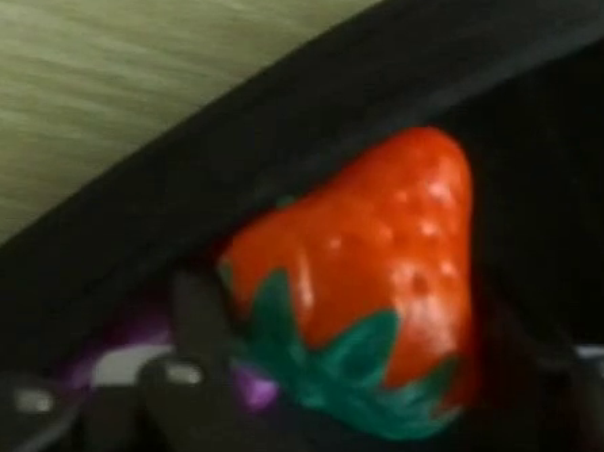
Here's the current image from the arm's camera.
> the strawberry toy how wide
36 mm
